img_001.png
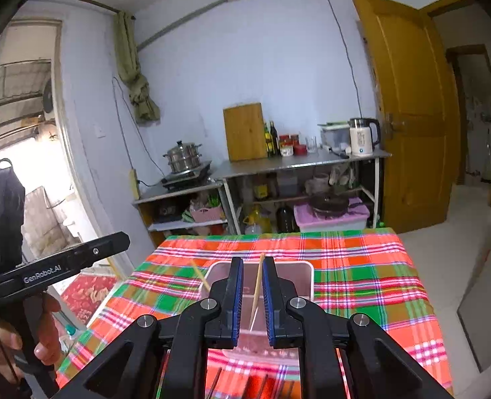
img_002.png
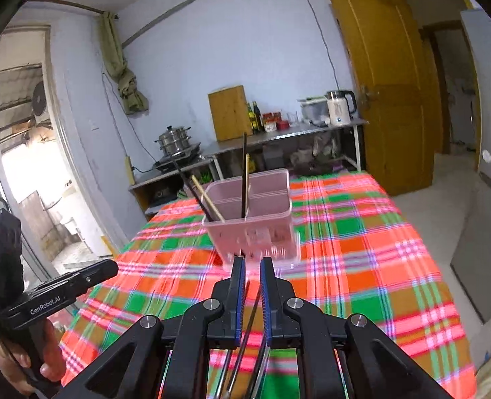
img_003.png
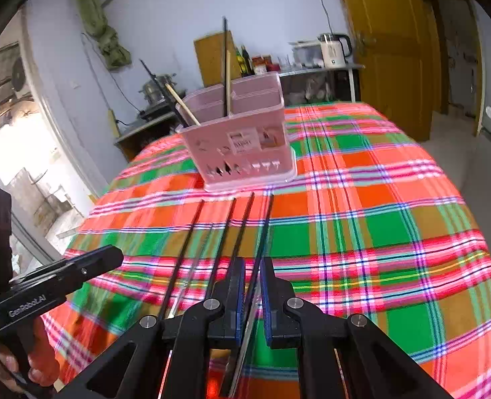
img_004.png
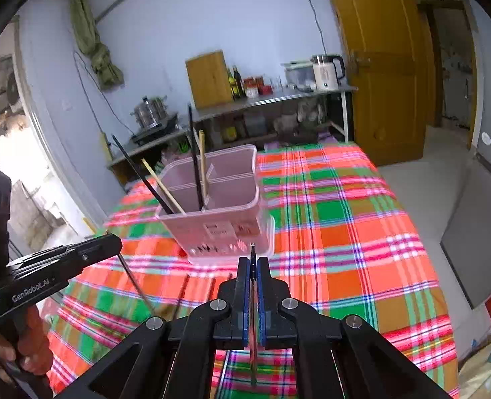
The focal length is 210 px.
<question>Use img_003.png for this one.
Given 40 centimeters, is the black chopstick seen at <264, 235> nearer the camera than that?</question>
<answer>yes</answer>
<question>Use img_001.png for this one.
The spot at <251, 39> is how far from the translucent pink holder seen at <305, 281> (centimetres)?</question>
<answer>176.1 centimeters</answer>
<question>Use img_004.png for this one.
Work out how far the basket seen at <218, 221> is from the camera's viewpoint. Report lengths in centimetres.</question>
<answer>25.8 centimeters</answer>
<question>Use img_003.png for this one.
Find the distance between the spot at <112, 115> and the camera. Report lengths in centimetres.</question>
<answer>123.6 centimeters</answer>
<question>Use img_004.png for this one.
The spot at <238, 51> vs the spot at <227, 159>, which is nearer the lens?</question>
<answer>the spot at <227, 159></answer>
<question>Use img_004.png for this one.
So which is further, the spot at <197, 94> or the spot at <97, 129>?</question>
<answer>the spot at <197, 94></answer>
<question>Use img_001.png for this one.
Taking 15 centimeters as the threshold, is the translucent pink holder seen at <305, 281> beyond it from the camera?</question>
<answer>yes</answer>
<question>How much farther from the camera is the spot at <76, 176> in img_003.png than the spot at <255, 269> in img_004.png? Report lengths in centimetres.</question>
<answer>103.9 centimeters</answer>
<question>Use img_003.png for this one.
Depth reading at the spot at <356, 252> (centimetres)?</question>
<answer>17.4 centimeters</answer>
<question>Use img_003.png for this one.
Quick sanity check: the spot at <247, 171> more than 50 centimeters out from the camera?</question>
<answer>no</answer>
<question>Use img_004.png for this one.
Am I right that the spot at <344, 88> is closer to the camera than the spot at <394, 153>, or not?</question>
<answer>yes</answer>
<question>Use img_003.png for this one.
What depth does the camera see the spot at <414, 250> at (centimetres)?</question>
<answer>14.7 centimeters</answer>
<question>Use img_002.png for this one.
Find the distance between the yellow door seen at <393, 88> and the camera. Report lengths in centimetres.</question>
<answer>111.3 centimeters</answer>
